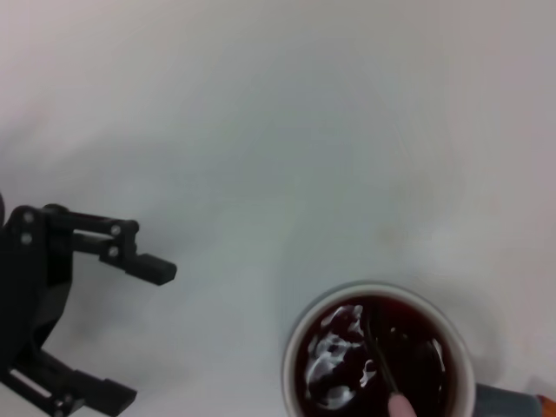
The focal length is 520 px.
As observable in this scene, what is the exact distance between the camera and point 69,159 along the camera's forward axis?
1.179 feet

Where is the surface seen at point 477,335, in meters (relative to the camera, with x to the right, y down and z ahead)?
(0.110, 0.072, 0.301)

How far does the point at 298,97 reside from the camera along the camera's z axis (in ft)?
1.15

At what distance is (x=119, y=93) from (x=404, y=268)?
0.739ft

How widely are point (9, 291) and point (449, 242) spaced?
0.783ft

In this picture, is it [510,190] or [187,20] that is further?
[187,20]

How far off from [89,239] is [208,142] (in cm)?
11.7

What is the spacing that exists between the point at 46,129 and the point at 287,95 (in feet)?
0.55

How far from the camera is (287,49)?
1.179ft

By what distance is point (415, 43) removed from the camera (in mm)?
349

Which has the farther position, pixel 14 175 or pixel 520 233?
pixel 14 175

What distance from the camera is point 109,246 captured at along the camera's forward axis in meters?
0.26

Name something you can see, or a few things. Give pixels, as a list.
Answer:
- spoon (383, 366)

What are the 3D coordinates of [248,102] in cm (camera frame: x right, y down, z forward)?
(-2.4, -7.2, 35.3)

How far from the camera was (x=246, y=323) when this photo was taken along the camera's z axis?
318mm

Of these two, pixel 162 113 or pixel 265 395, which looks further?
pixel 162 113

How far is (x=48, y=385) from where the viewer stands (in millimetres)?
253

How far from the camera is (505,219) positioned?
31.5 cm
